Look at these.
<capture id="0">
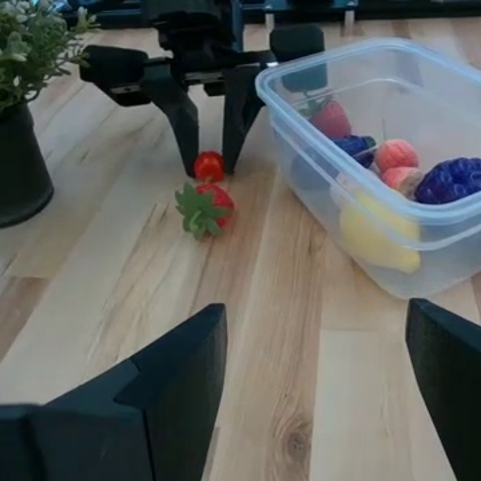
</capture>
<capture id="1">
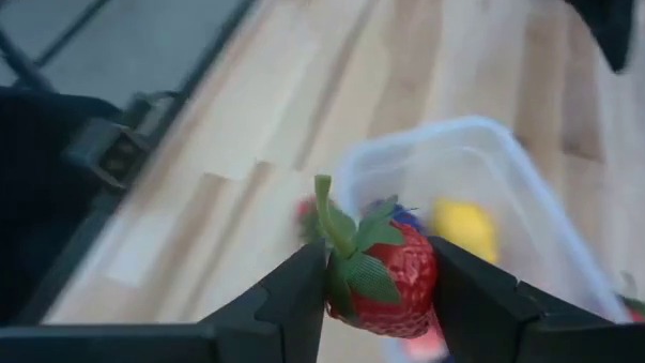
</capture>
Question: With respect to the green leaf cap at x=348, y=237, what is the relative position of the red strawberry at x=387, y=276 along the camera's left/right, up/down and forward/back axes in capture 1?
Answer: right: 0.010 m, down: 0.009 m and back: 0.010 m

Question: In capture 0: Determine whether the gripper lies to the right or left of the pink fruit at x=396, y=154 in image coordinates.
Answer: left

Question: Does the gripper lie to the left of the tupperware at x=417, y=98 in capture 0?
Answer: yes

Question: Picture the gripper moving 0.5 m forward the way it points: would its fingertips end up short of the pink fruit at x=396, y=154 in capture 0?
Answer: no

